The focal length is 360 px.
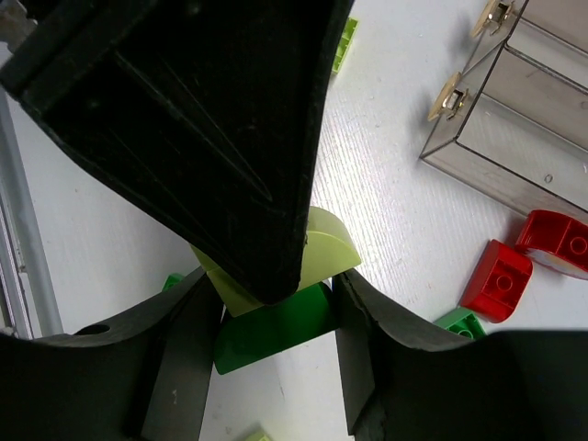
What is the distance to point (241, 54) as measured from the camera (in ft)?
0.254

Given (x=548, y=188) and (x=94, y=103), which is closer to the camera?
(x=94, y=103)

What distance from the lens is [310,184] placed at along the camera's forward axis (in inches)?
3.69

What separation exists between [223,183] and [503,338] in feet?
0.233

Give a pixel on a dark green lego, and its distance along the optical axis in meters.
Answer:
(277,335), 0.126 meters

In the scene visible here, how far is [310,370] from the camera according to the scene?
29.4cm

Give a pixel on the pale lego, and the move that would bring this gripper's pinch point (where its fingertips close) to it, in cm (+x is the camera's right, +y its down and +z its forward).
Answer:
(336, 249), offset (2.0, -0.9, -3.5)

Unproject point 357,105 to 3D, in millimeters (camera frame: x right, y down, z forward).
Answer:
(54, -103, 307)

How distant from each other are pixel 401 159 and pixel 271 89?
24.7cm

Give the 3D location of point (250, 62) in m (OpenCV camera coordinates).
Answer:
(-0.010, -0.036, 0.078)

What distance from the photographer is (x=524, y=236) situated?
11.19 inches

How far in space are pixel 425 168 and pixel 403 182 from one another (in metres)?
0.023

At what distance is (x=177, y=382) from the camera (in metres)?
0.086

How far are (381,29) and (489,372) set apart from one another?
33.7 cm

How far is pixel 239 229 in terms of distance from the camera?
0.318ft

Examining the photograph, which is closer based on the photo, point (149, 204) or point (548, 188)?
point (149, 204)

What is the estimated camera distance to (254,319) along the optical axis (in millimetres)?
124

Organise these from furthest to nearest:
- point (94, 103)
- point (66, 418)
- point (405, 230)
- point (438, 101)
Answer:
1. point (405, 230)
2. point (438, 101)
3. point (94, 103)
4. point (66, 418)

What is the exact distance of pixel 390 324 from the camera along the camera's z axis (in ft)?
0.264
